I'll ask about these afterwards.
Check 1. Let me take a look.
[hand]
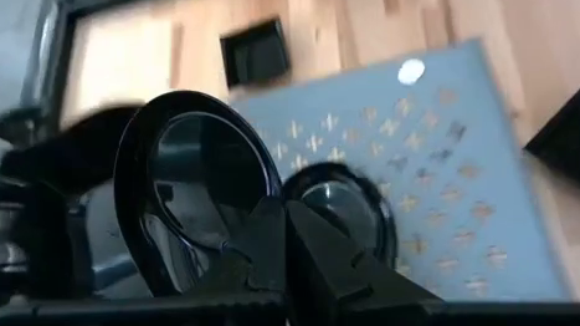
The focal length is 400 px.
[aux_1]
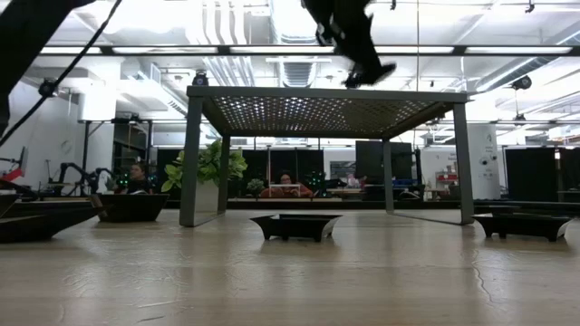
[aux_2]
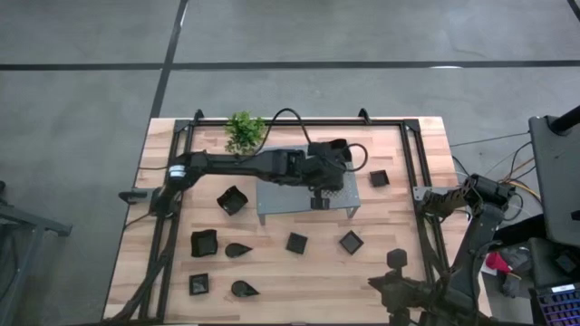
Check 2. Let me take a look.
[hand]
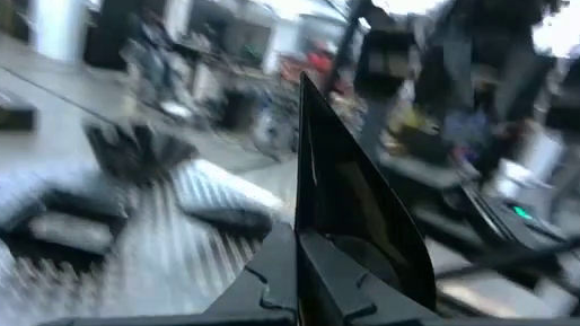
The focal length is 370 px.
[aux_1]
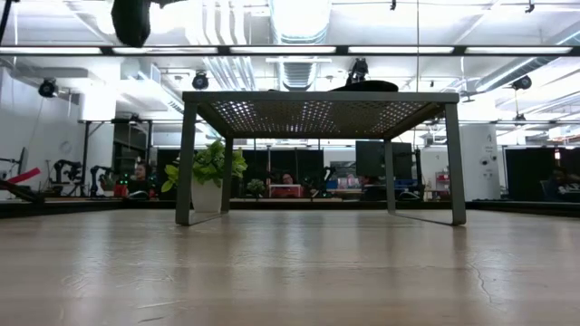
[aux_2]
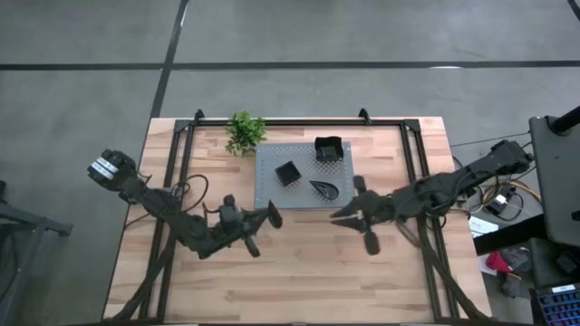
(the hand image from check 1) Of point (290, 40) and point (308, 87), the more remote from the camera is point (290, 40).
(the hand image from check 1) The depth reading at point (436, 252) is 0.154 m.
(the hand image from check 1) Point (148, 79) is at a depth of 0.419 m.
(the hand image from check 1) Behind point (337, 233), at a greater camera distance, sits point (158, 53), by 0.341 m.
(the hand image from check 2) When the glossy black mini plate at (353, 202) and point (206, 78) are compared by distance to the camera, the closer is the glossy black mini plate at (353, 202).
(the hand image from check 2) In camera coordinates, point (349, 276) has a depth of 0.073 m.
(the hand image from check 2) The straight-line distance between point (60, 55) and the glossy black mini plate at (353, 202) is 5.330 m.
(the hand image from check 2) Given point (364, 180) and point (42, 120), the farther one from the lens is point (42, 120).
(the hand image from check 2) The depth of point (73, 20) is 4.303 m.
